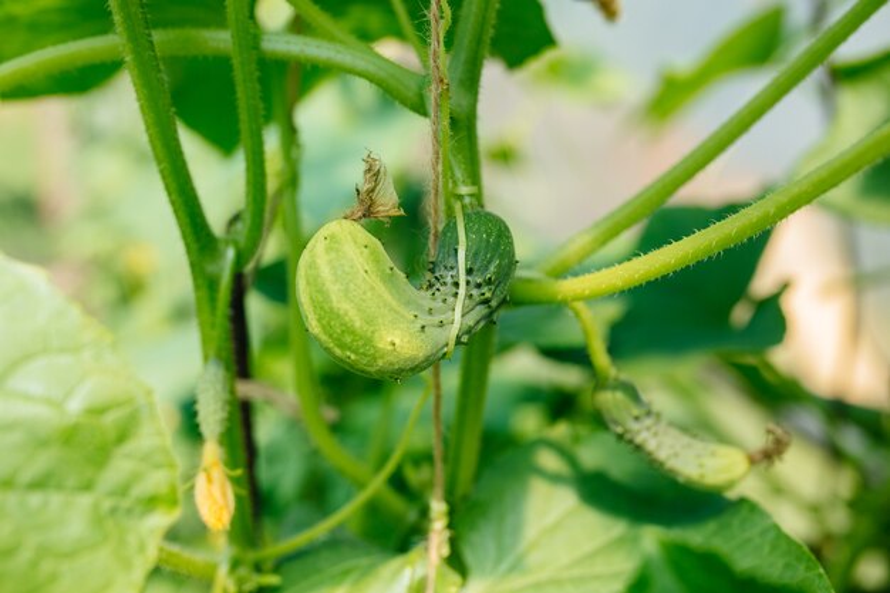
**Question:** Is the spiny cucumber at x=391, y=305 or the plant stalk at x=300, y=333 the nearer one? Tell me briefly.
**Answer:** The spiny cucumber is nearer the lens.

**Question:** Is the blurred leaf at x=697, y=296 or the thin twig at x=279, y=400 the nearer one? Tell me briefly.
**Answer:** The thin twig is nearer the lens.

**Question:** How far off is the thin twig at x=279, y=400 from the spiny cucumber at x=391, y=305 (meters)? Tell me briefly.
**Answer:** roughly 0.156 metres

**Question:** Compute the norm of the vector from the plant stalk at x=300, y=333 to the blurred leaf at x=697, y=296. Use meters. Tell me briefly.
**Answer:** Just about 0.246 metres.

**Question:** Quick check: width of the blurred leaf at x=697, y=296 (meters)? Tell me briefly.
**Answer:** Maybe 0.074 metres.

